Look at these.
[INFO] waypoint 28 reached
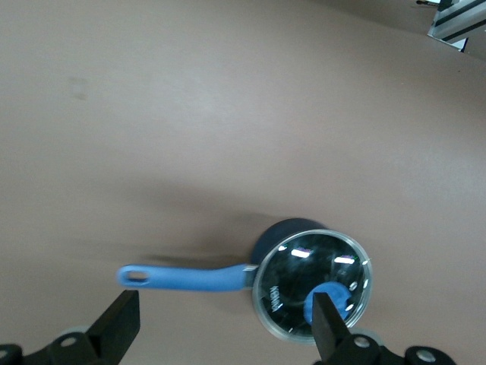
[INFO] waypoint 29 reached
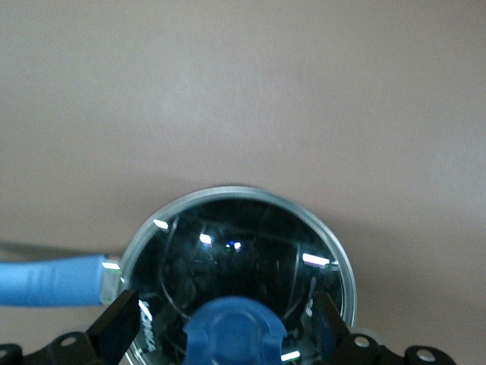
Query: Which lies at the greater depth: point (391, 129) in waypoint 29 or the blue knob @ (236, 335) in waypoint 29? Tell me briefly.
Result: Point (391, 129) in waypoint 29 sits farther back.
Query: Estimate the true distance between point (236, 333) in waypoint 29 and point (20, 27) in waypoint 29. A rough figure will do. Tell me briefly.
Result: Approximately 32 centimeters.
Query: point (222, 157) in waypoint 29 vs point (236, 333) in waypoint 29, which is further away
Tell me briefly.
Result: Point (222, 157) in waypoint 29 is the farther one.
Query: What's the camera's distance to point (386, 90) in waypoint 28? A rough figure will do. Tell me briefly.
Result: About 47 centimeters from the camera.
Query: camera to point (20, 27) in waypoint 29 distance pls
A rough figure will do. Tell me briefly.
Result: Around 27 centimeters.
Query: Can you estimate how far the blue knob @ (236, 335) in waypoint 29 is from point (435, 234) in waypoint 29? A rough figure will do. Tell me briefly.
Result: Roughly 24 centimeters.
